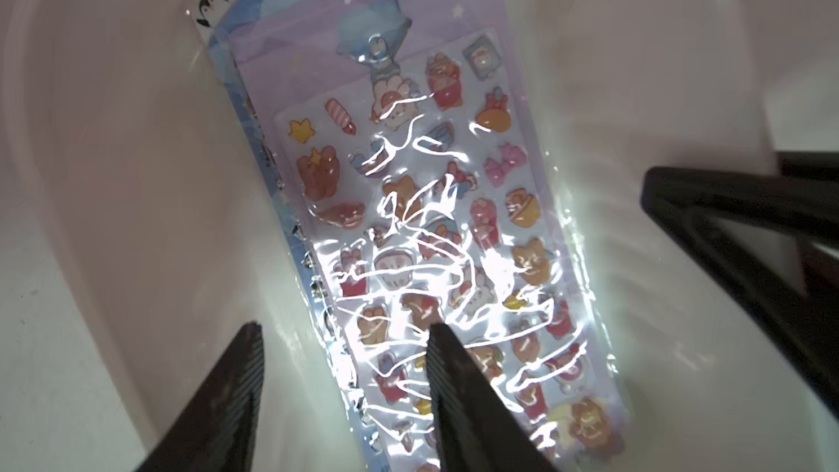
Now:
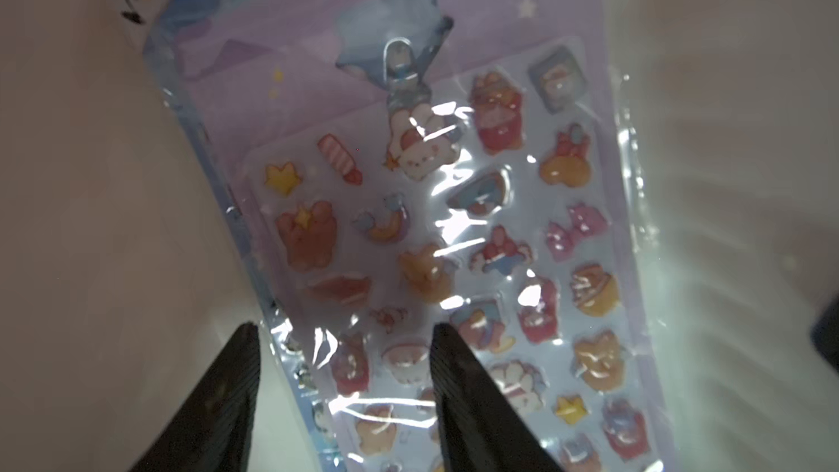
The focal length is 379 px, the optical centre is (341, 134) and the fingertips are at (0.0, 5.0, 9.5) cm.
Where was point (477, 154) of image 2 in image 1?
[433, 110]
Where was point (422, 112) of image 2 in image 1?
[394, 82]
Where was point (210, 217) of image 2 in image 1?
[249, 168]
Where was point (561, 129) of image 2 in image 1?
[488, 91]
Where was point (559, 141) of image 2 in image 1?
[487, 99]
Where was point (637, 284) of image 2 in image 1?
[554, 203]
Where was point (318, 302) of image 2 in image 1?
[327, 224]
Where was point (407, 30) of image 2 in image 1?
[382, 28]
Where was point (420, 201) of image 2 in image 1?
[396, 144]
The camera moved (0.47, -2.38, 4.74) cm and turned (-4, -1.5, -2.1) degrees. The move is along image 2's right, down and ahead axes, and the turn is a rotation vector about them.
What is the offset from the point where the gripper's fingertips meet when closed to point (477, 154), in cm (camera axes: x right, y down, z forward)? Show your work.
In image 1: (433, 110)
Lens distortion: small
Without the rotation = (433, 110) rotated by (4, 1.5, 2.1) degrees = (446, 87)
Parallax in y = 87 - 154 = -67 px
Pixels from centre = 87 - 134 = -47 px
Depth = (focal length × move down - pixels from centre × move ahead) / parallax = (379 × (-2.38) - (-47) × 4.74) / (-67) = (-902.02 - (-222.78)) / (-67) = -679.24 / (-67) = 10.1 cm
Right of the camera = (x - centre x) × depth / focal length = (477 - 341) × 10.1 / 379 = 3.6 cm
Down from the camera = (y - centre y) × depth / focal length = (154 - 134) × 10.1 / 379 = 0.5 cm
From the fingertips = (right, down, depth) - fingertips = (3.6, 0.5, 10.1) - (0.0, 5.0, 9.5) = (3.6, -4.5, 0.6) cm
Between the fingers? no
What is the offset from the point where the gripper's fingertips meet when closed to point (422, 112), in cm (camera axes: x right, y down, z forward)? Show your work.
In image 1: (394, 82)
Lens distortion: small
Without the rotation = (394, 82) rotated by (4, 1.5, 2.1) degrees = (407, 57)
Parallax in y = 57 - 112 = -55 px
Pixels from centre = 57 - 134 = -77 px
Depth = (focal length × move down - pixels from centre × move ahead) / parallax = (379 × (-2.38) - (-77) × 4.74) / (-55) = (-902.02 - (-364.98)) / (-55) = -537.04 / (-55) = 9.8 cm
Right of the camera = (x - centre x) × depth / focal length = (422 - 341) × 9.8 / 379 = 2.1 cm
Down from the camera = (y - centre y) × depth / focal length = (112 - 134) × 9.8 / 379 = -0.6 cm
From the fingertips = (right, down, depth) - fingertips = (2.1, -0.6, 9.8) - (0.0, 5.0, 9.5) = (2.1, -5.6, 0.3) cm
Between the fingers? no
